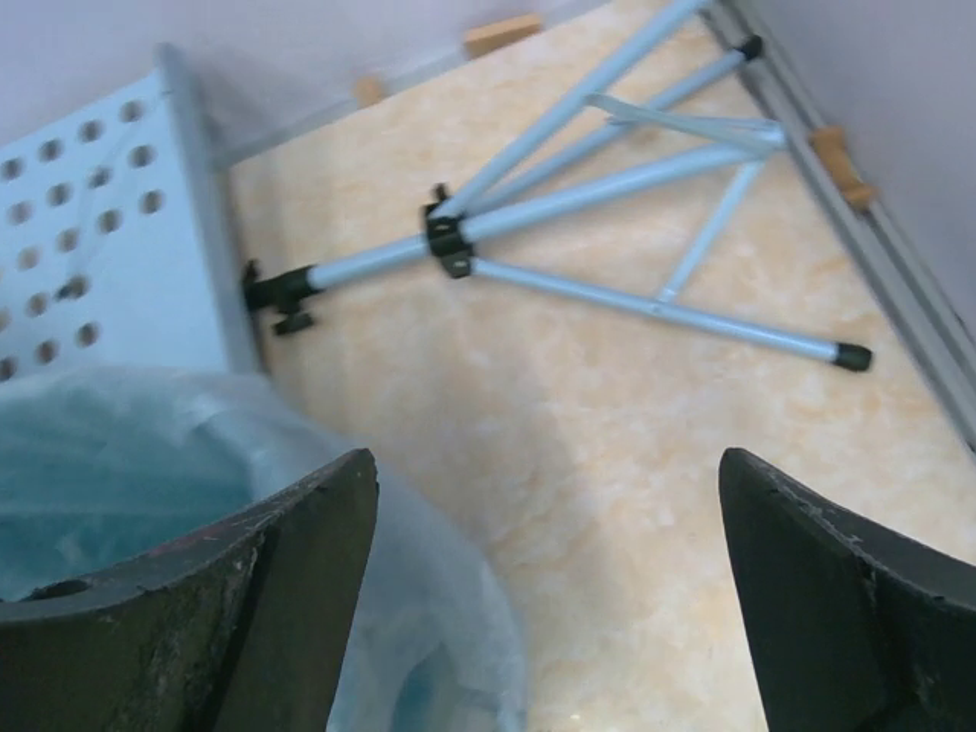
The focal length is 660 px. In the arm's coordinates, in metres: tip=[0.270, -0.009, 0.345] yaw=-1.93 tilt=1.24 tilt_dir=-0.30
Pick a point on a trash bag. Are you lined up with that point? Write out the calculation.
Trash bag: pixel (86, 461)
Going straight down, the gripper lands at: (640, 570)
Offset right in the picture ≈ -0.214 m
Offset up in the picture ≈ 0.027 m
Picture right, in the arm's axes = (cos(yaw), sin(yaw)) = (cos(-1.93), sin(-1.93)) = (-0.352, -0.936)
Picture up, in the arm's axes = (-sin(yaw), cos(yaw)) = (0.936, -0.352)
Move = offset right × picture right + offset up × picture up = -0.214 × (-0.352, -0.936) + 0.027 × (0.936, -0.352) = (0.101, 0.191) m
New position = tip + move = (0.270, -0.009) + (0.101, 0.191) = (0.371, 0.182) m
Length of the move = √(0.101² + 0.191²) = 0.216 m
Lined up (within 0.02 m)? 0.216 ≥ 0.02, so no
